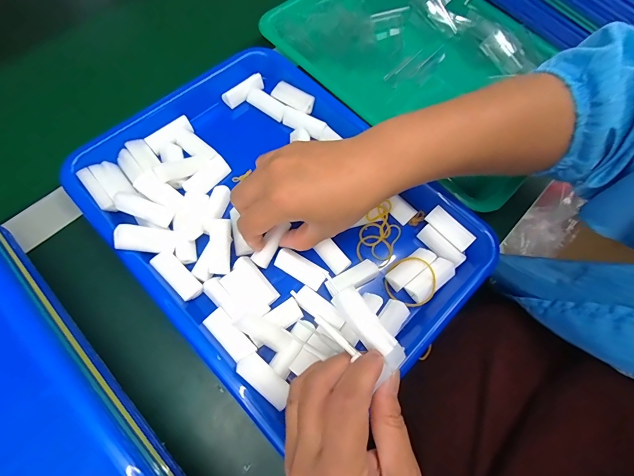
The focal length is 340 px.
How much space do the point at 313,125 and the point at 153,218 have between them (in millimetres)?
177

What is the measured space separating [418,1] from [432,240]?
13.13 inches

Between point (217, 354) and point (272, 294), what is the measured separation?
0.062 meters

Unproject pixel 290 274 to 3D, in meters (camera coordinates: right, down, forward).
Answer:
(-0.024, 0.032, 0.297)

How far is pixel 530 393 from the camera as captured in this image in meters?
0.234

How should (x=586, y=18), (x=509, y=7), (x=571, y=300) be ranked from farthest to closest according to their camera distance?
(x=509, y=7) → (x=586, y=18) → (x=571, y=300)

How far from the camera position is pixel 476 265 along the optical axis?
303 millimetres

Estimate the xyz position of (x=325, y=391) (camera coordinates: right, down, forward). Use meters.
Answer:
(0.004, 0.084, 0.184)

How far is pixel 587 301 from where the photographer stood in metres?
0.246

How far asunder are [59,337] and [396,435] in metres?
0.220

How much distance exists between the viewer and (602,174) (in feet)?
0.846

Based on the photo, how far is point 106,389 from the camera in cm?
22.0

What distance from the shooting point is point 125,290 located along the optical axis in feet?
0.993

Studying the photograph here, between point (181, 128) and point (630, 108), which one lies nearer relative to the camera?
point (630, 108)

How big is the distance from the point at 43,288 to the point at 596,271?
419 millimetres

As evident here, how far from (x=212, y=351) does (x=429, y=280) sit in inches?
7.37

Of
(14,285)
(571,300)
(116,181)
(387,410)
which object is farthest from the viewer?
(116,181)

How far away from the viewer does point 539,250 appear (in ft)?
2.741

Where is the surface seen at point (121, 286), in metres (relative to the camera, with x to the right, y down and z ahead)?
(-0.176, 0.043, 0.303)

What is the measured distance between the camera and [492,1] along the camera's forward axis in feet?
1.377

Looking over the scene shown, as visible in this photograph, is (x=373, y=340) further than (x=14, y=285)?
No

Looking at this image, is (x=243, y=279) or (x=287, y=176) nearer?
(x=287, y=176)

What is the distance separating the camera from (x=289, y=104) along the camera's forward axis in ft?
1.157
